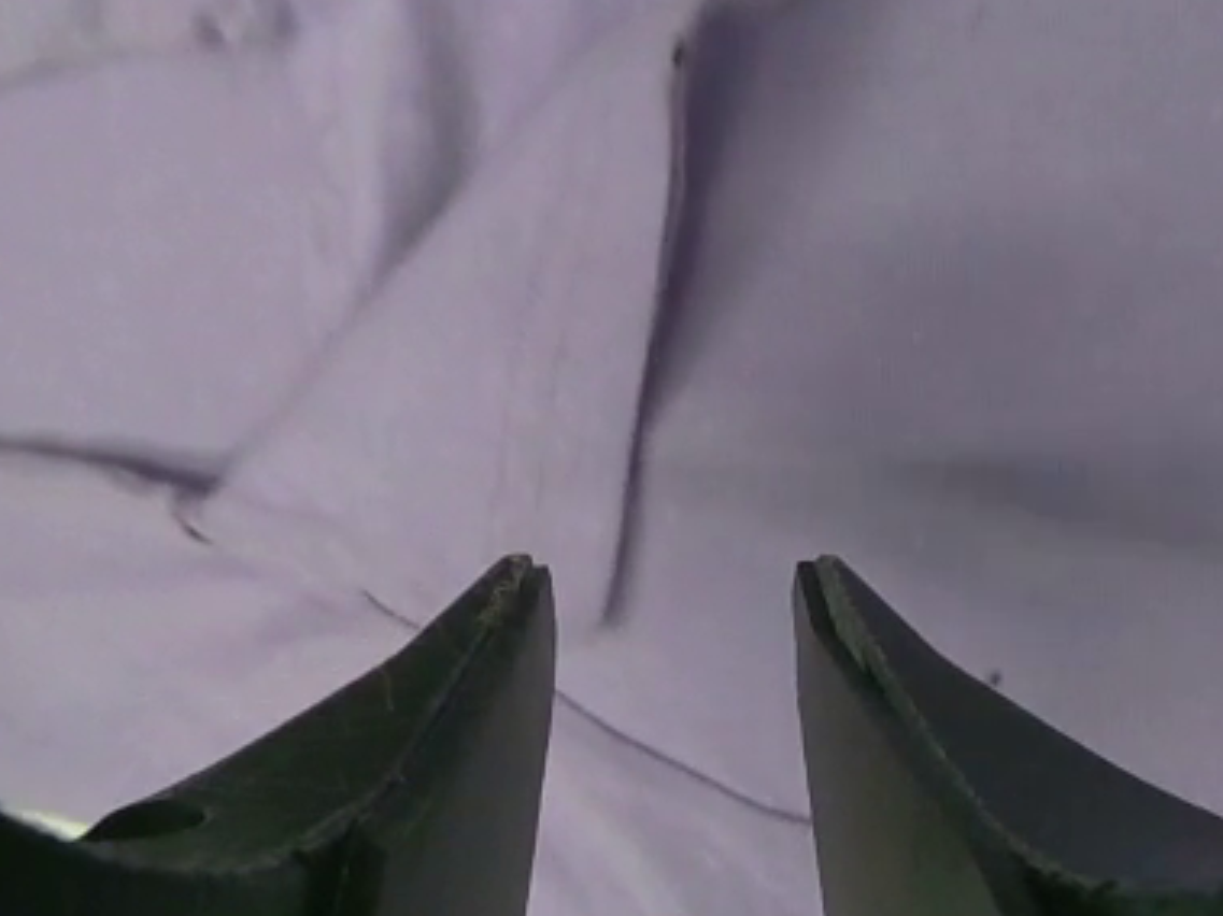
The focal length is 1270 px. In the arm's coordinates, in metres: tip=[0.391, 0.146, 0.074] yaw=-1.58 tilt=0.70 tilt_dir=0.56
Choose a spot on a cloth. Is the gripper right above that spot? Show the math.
Cloth: pixel (279, 133)
Where the gripper would land: (826, 440)
Gap right in the picture ≈ -0.101 m
Gap up in the picture ≈ 0.044 m
Picture right, in the arm's axes = (cos(yaw), sin(yaw)) = (cos(-1.58), sin(-1.58)) = (-0.009, -1.000)
Picture up, in the arm's axes = (-sin(yaw), cos(yaw)) = (1.000, -0.009)
Move = gap right × picture right + gap up × picture up = -0.101 × (-0.009, -1.000) + 0.044 × (1.000, -0.009) = (0.045, 0.101) m
New position = tip + move = (0.391, 0.146) + (0.045, 0.101) = (0.436, 0.247) m
Length of the move = √(0.045² + 0.101²) = 0.111 m
Lined up (within 0.02 m)? 0.111 ≥ 0.02, so no
